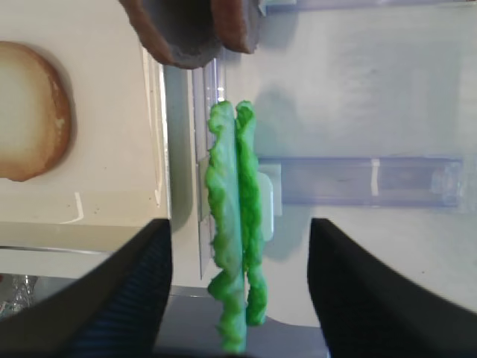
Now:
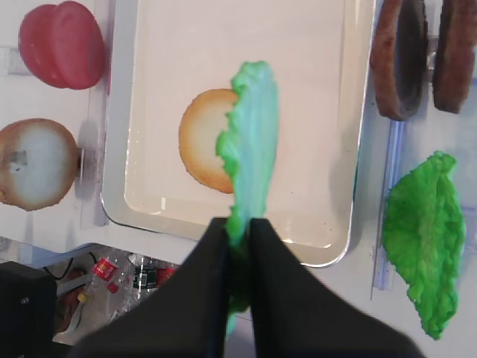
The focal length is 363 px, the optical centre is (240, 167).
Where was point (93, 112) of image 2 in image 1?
out of view
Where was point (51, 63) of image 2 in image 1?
out of view
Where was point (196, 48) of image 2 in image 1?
out of view
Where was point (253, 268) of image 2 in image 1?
on the gripper
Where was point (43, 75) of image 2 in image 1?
out of view
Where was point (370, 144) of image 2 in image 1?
[184, 97]
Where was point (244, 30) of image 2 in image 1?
out of view
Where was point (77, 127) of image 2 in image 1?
out of view
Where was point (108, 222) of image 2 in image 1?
out of view
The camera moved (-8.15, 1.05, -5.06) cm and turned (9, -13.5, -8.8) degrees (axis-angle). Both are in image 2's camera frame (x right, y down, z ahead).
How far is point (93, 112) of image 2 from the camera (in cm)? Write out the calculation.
In image 1: out of view, so can't triangulate
Estimated depth ≈ 41.2 cm
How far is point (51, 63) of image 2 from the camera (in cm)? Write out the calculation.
In image 1: out of view, so can't triangulate
Estimated depth ≈ 33.6 cm
